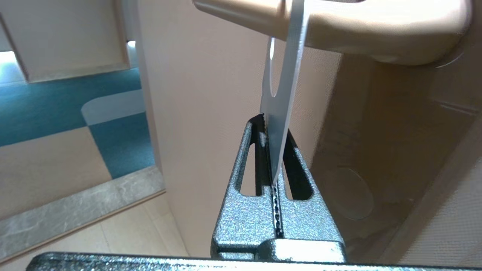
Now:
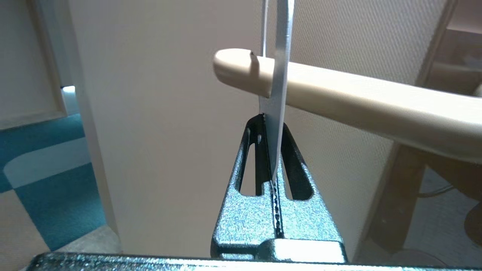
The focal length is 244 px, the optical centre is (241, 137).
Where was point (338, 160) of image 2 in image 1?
[310, 94]
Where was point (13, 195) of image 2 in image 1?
[87, 131]
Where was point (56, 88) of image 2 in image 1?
[123, 42]
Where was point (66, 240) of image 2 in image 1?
[124, 172]
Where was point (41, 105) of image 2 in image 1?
[111, 57]
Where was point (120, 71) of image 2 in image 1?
[164, 20]
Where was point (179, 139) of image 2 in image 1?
[203, 82]
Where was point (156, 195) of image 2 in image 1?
[187, 135]
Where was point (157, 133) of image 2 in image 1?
[188, 77]
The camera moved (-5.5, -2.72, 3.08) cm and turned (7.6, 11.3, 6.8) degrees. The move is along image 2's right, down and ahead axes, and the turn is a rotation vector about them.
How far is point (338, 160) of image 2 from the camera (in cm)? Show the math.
Match in image 1: (310, 94)
Lens distortion: small
Without the rotation = (310, 94) rotated by (-7.6, -11.3, -6.8) degrees = (256, 123)
Shift in x = 256 - 338 = -82 px
Pixels from centre = 256 - 241 = 15 px
Depth = (focal length * move right - pixels from centre * move ahead) / shift = (244 * (-5.5) - 15 * 3.08) / (-82) = (-1342 - 46.2) / (-82) = -1388.2 / (-82) = 16.9 cm
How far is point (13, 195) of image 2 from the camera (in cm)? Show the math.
Match in image 1: (87, 131)
Lens distortion: small
Without the rotation = (87, 131) rotated by (-7.6, -11.3, -6.8) degrees = (9, 190)
Shift in y = 190 - 195 = -5 px, too small to triangulate
Depth ~ 148.0 cm
